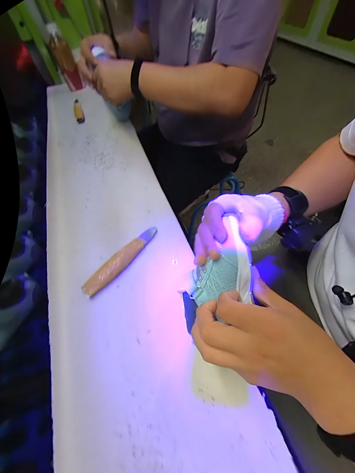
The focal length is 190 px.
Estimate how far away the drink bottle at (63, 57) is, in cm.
73.1
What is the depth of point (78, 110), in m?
0.668
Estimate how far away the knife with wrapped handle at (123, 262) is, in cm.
34.4
